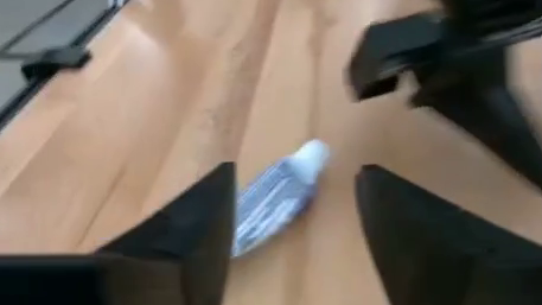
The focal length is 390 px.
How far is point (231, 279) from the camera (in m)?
0.183
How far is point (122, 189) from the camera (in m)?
0.234
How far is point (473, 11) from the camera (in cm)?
18.4
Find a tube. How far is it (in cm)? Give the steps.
Pixel: (274, 191)
Endpoints: (258, 177), (295, 217)
Size in the image = √((295 - 258)² + (217 - 177)²) = 54 px
Physical size ≈ 2.8 cm
Distance from the camera = focal length · physical size / size in the image = 390 · 2.8 / 54 = 20.2 cm
